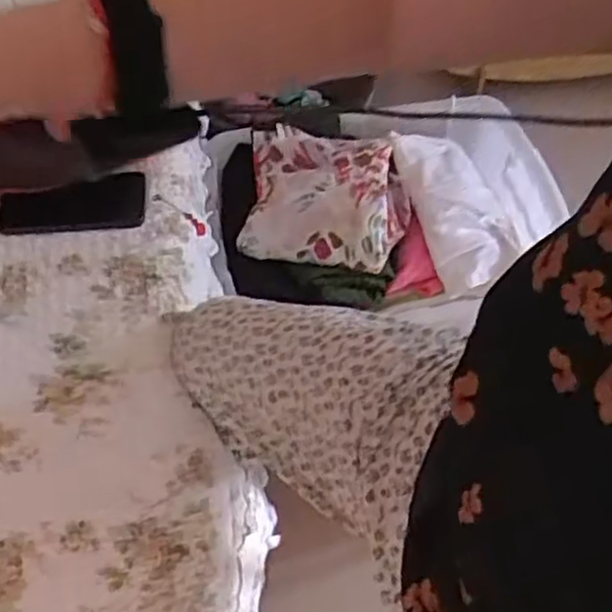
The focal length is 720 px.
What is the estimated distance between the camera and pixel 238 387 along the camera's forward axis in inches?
27.18

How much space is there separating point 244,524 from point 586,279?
1.832ft

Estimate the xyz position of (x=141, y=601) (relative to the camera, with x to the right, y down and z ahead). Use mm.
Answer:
(-145, 259, 647)

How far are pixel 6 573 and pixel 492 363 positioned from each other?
1.603ft

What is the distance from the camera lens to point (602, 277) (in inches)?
10.90

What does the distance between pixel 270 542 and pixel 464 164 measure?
582mm

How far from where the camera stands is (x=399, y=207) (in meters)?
1.002

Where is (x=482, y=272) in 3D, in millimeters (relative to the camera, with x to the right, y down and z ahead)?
(237, -45, 970)

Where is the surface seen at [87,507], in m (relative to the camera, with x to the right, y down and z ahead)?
(-0.202, 0.185, 0.676)

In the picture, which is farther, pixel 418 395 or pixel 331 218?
pixel 331 218

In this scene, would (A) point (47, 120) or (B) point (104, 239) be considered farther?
(B) point (104, 239)

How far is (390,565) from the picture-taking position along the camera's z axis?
551 millimetres

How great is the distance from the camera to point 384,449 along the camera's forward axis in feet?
1.940

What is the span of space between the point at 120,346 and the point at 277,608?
47.6cm

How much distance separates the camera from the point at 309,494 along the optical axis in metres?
0.661

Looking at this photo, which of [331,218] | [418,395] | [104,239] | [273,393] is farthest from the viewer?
[331,218]

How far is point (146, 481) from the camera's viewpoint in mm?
690

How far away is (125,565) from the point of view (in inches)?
25.89

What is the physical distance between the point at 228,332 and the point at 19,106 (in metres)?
0.388

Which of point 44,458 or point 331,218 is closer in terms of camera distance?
point 44,458

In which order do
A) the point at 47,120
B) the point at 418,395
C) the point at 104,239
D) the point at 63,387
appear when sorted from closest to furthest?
the point at 47,120 < the point at 418,395 < the point at 63,387 < the point at 104,239

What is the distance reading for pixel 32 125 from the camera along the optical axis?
0.360 metres

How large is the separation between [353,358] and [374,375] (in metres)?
0.027
